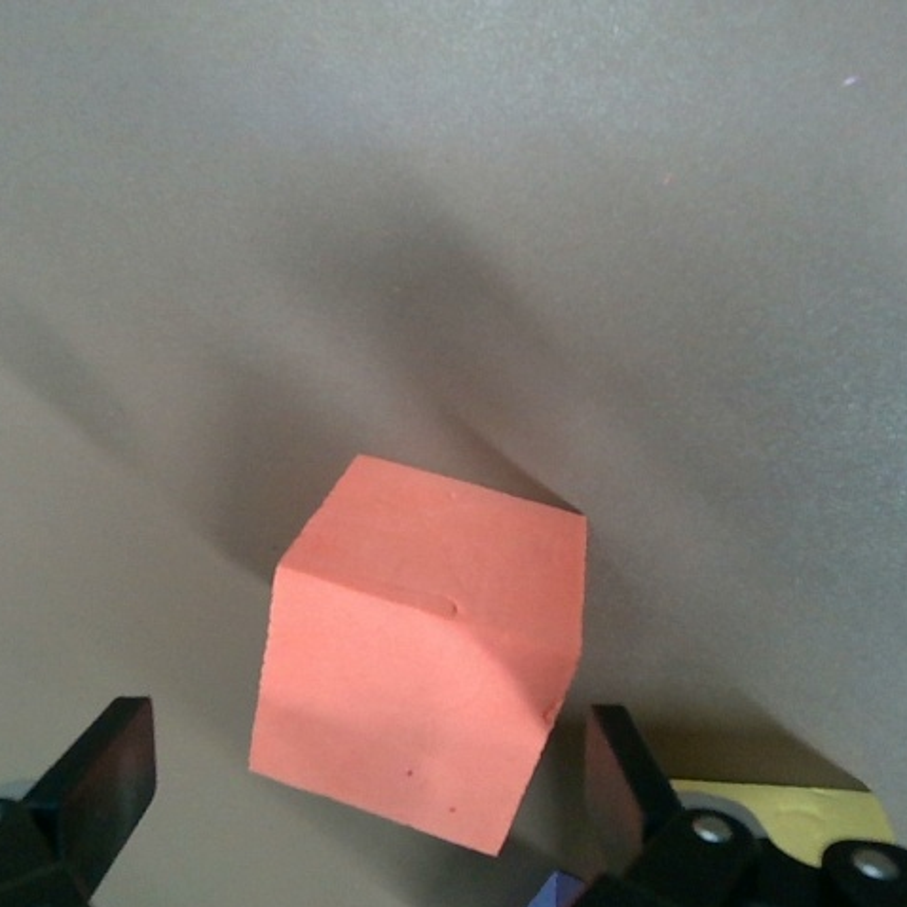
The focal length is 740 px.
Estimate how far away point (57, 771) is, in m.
0.119
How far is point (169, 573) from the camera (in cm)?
23.0
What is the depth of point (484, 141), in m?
0.161
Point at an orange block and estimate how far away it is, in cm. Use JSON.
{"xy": [422, 655], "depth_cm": 14.8}
